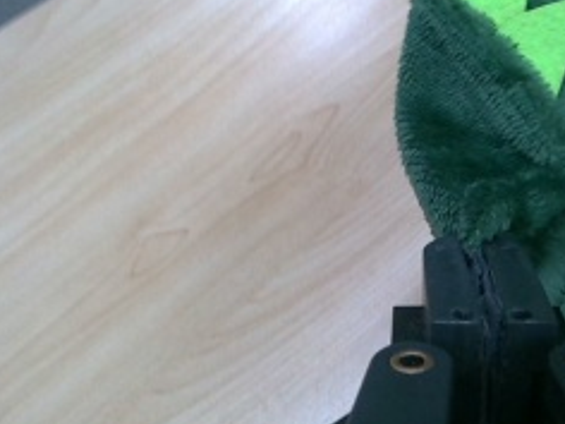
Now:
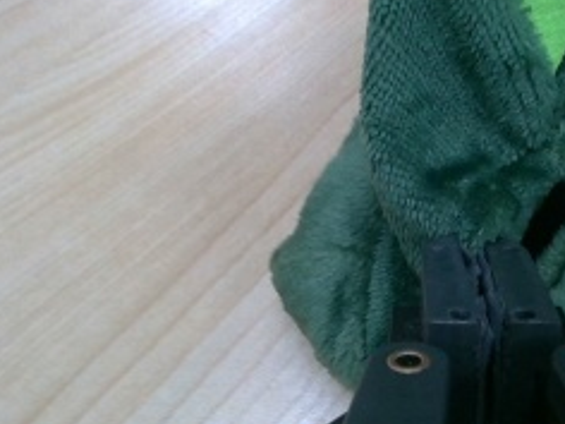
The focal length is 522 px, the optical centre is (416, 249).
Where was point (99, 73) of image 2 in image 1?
[338, 258]
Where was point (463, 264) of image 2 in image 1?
on the gripper
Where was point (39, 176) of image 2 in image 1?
[301, 359]
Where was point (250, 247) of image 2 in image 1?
out of view
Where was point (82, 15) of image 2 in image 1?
[318, 198]
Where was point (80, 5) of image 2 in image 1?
[315, 188]
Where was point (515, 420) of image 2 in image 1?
on the gripper
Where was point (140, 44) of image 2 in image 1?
[369, 230]
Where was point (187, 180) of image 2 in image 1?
hidden
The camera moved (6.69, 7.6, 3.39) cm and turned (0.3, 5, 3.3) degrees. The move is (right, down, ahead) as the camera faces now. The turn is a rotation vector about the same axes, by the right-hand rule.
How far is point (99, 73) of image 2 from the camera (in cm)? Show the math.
Same point in image 1: (338, 258)
Lens distortion: small
With the camera's turn undone = (338, 258) rotated by (-0.3, -5, -3.3) degrees = (291, 267)
Shift in y = 267 - 73 = 194 px
Pixels from centre = 267 - 249 = 18 px
Depth = (focal length * move down - pixels from centre * move ahead) / shift = (522 * 7.6 - 18 * 3.39) / 194 = (3967.2 - 61.02) / 194 = 3906.18 / 194 = 20.1 cm
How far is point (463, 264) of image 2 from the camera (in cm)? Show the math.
Same point in image 1: it moves with the camera, so can't triangulate
Depth: about 9.4 cm
